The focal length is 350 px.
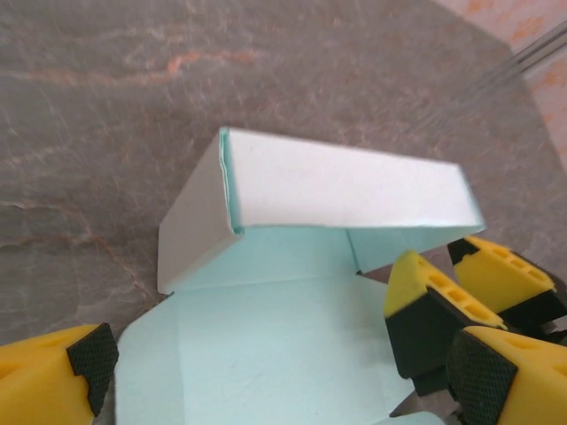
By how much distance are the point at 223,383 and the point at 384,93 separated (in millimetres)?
332

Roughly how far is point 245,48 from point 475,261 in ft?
0.817

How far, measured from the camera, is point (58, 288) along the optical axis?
17.2cm

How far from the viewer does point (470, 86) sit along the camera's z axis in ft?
1.674

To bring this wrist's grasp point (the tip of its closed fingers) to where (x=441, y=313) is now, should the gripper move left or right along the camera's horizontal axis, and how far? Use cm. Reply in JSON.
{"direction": "right", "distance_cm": 8.0}

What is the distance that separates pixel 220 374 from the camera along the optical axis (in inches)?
7.72

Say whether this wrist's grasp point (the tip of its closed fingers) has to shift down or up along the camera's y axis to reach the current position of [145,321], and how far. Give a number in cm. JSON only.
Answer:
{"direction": "down", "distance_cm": 2.4}

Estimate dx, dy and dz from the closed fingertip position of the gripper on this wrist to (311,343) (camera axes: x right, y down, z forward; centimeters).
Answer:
(2.0, 5.2, 13.7)

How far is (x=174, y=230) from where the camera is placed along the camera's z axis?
0.579 feet

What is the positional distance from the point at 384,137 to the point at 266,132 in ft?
0.469

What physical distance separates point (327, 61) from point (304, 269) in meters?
0.222

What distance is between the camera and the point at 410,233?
219mm

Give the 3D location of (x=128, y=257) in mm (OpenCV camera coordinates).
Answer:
(-84, 25, 194)

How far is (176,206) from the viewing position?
174 millimetres

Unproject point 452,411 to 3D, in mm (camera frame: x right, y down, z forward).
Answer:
(137, 157, 274)

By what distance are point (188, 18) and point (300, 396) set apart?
0.291m

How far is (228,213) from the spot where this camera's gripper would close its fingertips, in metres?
0.046

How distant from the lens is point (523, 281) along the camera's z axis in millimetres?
221

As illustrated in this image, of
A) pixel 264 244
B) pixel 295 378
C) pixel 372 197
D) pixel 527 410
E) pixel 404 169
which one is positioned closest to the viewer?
pixel 527 410

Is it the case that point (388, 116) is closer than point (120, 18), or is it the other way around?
point (120, 18)

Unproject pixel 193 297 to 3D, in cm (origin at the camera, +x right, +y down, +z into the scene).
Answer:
(-5.0, 5.0, 20.4)

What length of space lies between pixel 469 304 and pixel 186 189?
152 mm

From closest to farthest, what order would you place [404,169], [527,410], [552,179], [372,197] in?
[527,410] → [372,197] → [404,169] → [552,179]

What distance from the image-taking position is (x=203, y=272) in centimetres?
21.2

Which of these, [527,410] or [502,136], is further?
[502,136]

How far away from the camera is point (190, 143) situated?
23.9 centimetres
